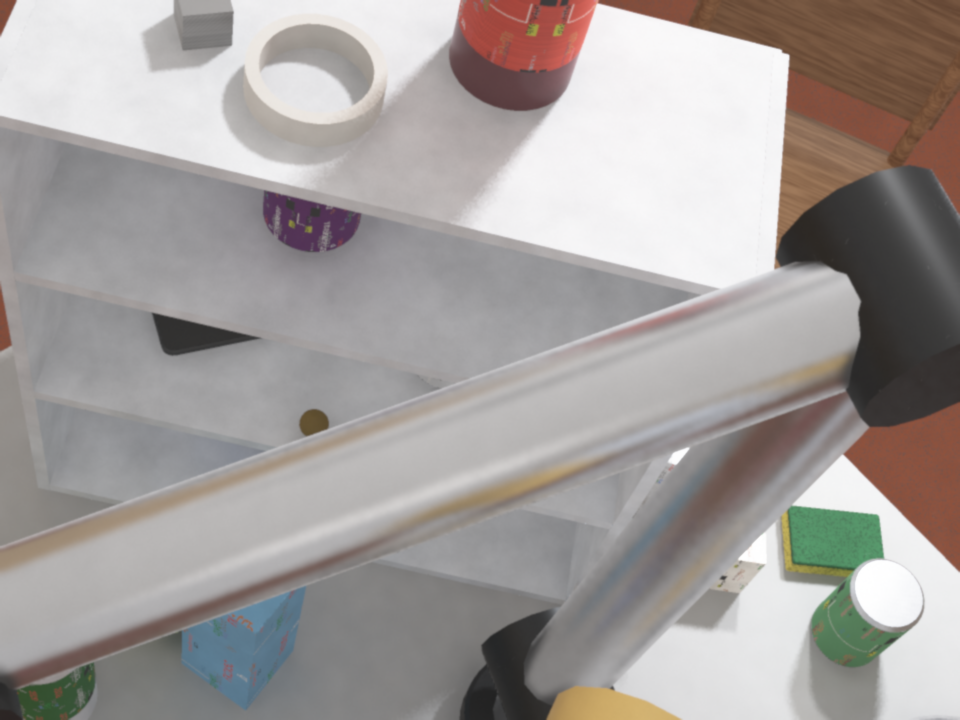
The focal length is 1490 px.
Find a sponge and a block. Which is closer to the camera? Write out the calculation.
Sponge: at (829, 540), depth ≈ 151.9 cm
Block: at (204, 23), depth ≈ 98.0 cm
Compare the depths: 98.0 < 151.9
Closer: block
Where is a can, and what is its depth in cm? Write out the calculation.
Position in the image: (867, 612)
Opposite edges: (840, 585), (894, 641)
Apparent size = √((894 − 840)² + (641 − 585)²) = 78 px
True size ≈ 7.1 cm
Depth = focal length × true size / apparent size = 1490 × 7.1 / 78 = 135.6 cm
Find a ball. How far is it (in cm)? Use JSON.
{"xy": [313, 422], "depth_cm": 126.3}
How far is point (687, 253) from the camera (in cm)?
98.6
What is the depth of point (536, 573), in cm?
145.8
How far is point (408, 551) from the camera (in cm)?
144.6
